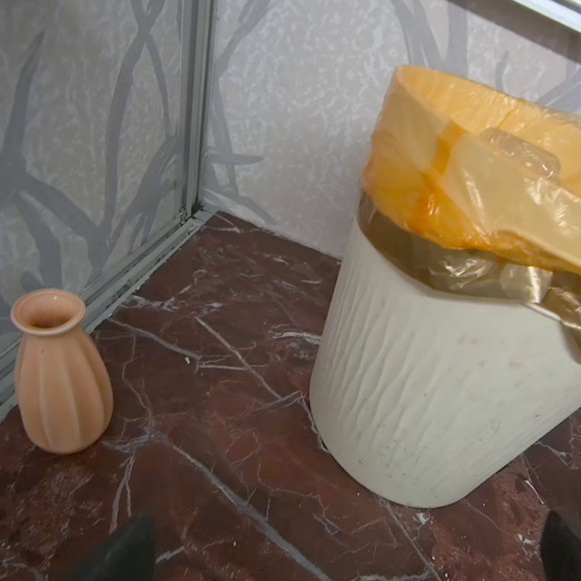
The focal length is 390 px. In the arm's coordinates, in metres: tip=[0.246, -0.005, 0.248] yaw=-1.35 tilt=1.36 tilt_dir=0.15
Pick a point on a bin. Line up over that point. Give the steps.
Bin: at (424, 391)
Where the gripper would land: below the image
Error right in the image ≈ 0.091 m
Error up in the image ≈ 0.140 m
Image right, in the arm's axes = (cos(yaw), sin(yaw)) = (cos(-1.35), sin(-1.35)) = (0.219, -0.976)
Image up, in the arm's axes = (-sin(yaw), cos(yaw)) = (0.976, 0.219)
Move = error right × image right + error up × image up = 0.091 × (0.219, -0.976) + 0.140 × (0.976, 0.219) = (0.157, -0.058) m
New position = tip + move = (0.246, -0.005) + (0.157, -0.058) = (0.403, -0.063) m
Length of the move = √(0.157² + (-0.058)²) = 0.167 m
Already lined up (within 0.02 m)? 0.167 ≥ 0.02, so no
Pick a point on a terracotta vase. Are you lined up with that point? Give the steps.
Terracotta vase: at (62, 384)
Where the gripper would land: below the image
Error right in the image ≈ -0.147 m
Error up in the image ≈ 0.138 m
Image right, in the arm's axes = (cos(yaw), sin(yaw)) = (cos(-1.35), sin(-1.35)) = (0.219, -0.976)
Image up, in the arm's axes = (-sin(yaw), cos(yaw)) = (0.976, 0.219)
Move = error right × image right + error up × image up = -0.147 × (0.219, -0.976) + 0.138 × (0.976, 0.219) = (0.102, 0.174) m
New position = tip + move = (0.246, -0.005) + (0.102, 0.174) = (0.348, 0.169) m
Length of the move = √(0.102² + 0.174²) = 0.202 m
Lined up (within 0.02 m)? 0.202 ≥ 0.02, so no
